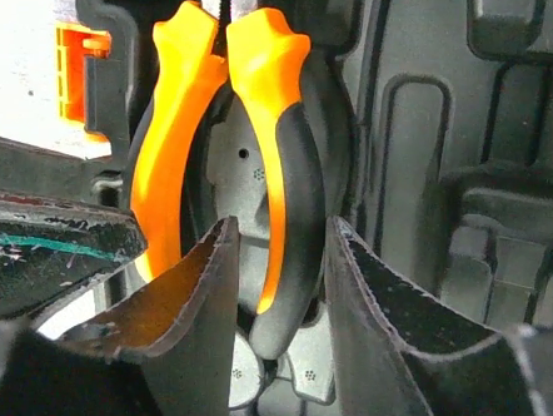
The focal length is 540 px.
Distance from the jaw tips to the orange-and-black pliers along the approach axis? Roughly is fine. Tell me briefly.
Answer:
2 cm.
